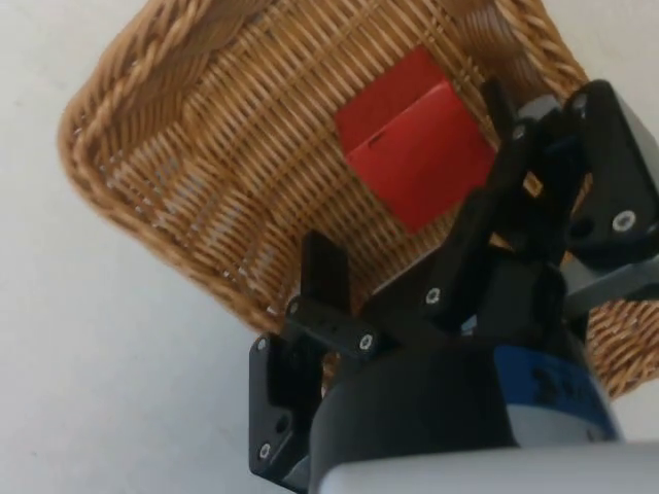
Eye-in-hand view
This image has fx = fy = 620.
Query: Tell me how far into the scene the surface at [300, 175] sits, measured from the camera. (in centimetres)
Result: 31.5cm
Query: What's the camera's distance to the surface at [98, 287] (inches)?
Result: 14.5in
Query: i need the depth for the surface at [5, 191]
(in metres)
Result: 0.330m
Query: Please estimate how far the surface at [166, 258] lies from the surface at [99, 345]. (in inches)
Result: 5.6in
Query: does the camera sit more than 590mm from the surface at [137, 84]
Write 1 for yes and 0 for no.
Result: 0
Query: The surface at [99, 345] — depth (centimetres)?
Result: 39.4cm
